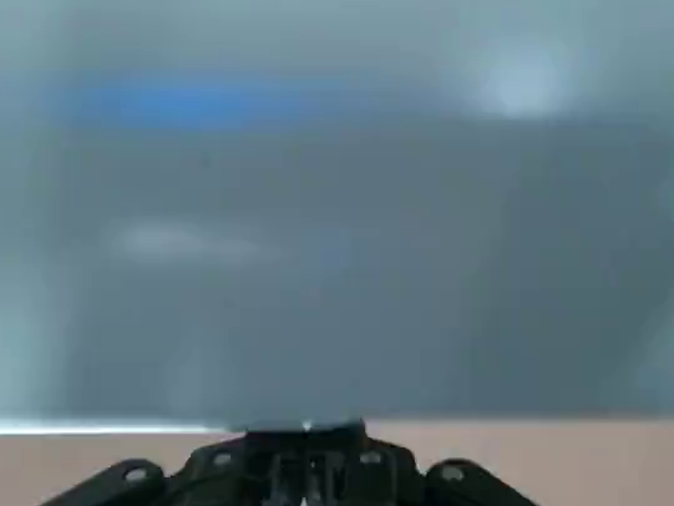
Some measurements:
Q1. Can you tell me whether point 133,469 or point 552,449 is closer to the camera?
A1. Point 133,469

